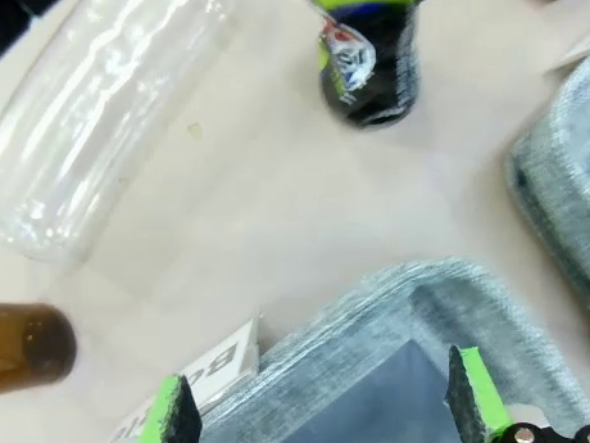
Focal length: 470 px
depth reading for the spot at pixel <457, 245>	24.3 cm
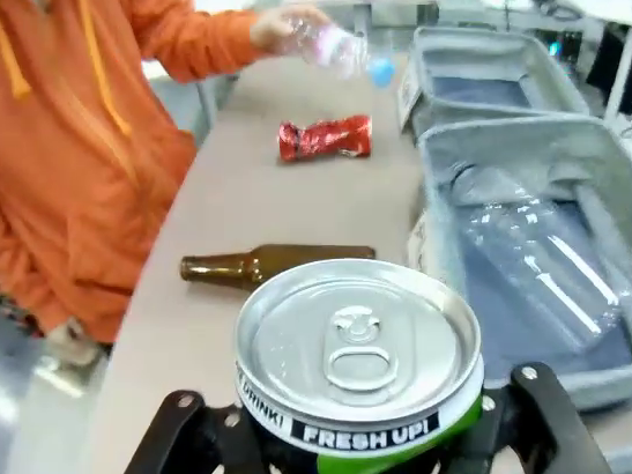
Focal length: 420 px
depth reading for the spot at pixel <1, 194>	45.3 cm
